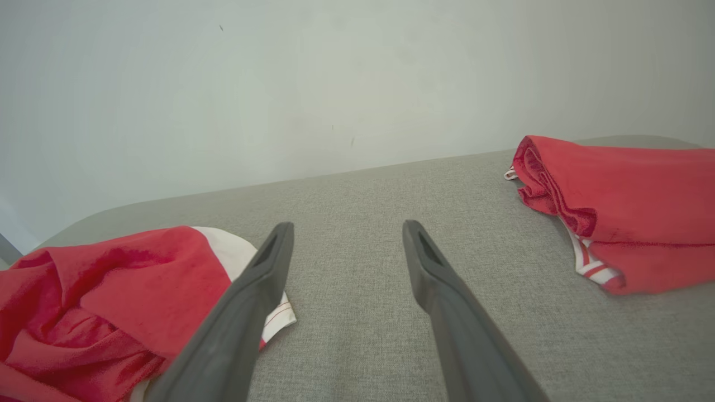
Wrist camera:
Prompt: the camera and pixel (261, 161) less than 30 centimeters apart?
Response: No

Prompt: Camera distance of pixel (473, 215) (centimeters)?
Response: 25.6 centimeters

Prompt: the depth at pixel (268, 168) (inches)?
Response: 24.2 inches

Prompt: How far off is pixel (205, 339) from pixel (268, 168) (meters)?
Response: 0.593 meters

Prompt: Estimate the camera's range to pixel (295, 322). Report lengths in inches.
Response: 7.8 inches

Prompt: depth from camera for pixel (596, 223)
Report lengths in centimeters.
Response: 17.7 centimeters

